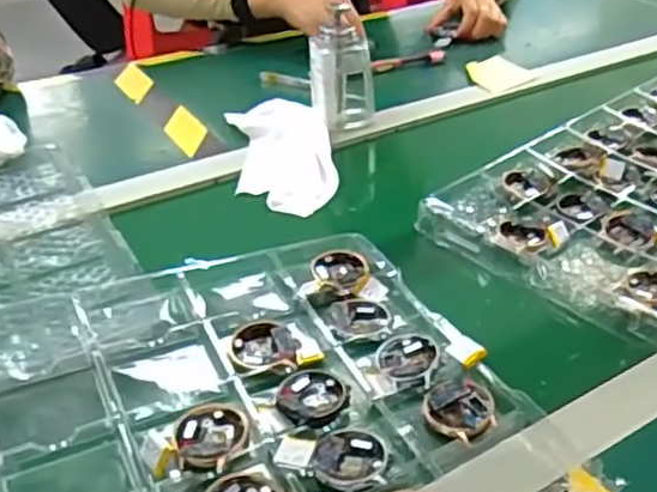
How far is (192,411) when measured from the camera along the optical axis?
48.1cm

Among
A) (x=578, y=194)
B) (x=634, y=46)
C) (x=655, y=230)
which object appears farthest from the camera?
(x=634, y=46)

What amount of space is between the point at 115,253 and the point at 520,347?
327 millimetres

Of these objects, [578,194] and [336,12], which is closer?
[578,194]

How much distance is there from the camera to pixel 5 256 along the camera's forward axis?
0.65m

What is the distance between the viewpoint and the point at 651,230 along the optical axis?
0.62 m

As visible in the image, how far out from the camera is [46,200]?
713mm

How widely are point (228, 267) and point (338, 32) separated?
1.035 feet

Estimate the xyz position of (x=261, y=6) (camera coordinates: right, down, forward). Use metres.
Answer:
(-0.081, -0.304, 1.005)

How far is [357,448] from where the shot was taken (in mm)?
453

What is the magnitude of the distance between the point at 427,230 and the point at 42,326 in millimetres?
304

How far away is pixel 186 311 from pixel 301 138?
278 mm

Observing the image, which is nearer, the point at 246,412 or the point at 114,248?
the point at 246,412

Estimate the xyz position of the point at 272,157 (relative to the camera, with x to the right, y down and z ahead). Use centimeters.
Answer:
(-5.3, -8.6, 76.4)

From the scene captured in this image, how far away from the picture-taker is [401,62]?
96.6 centimetres

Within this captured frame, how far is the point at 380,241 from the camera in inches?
35.27

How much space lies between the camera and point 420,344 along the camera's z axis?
1.724 feet

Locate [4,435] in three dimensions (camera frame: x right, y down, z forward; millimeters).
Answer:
(-187, 111, 472)

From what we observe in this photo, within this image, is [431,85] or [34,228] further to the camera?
[431,85]

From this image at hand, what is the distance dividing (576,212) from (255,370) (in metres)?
0.33

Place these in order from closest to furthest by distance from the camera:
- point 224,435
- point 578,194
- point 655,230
point 224,435 < point 655,230 < point 578,194

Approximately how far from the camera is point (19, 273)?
632 mm

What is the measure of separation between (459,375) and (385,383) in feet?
0.16
